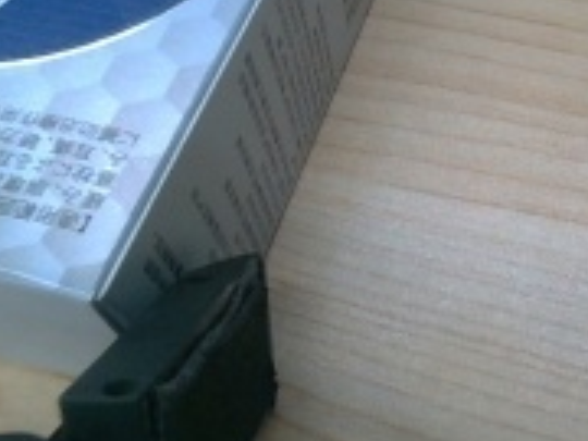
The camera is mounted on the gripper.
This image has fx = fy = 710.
Camera-to-pixel <227, 112> range? Round it. Don't use digits.
ten centimetres
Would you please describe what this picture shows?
A pale box with blue and printed text lies on a light wood-grain surface, with a black gripper finger in front of its corner.
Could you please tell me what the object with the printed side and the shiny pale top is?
A box
distance from camera to the carton near <8, 66>? Round it. Don't use digits.
eleven centimetres
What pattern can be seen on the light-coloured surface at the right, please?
Wood grain
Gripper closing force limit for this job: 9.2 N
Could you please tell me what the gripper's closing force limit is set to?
9.2 N
